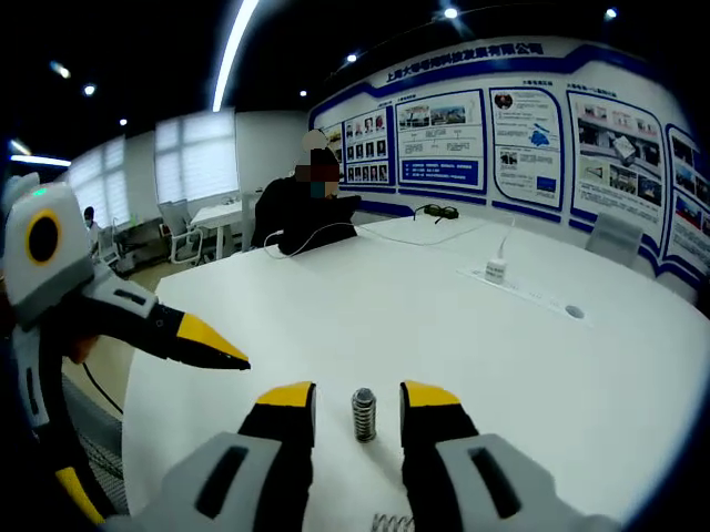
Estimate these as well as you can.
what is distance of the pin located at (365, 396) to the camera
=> 12.9 cm
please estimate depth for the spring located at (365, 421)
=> 13.3 cm
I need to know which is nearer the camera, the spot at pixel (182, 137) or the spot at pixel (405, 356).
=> the spot at pixel (405, 356)
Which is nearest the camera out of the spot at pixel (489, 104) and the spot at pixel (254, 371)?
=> the spot at pixel (254, 371)
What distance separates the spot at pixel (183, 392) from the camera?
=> 17.1 cm
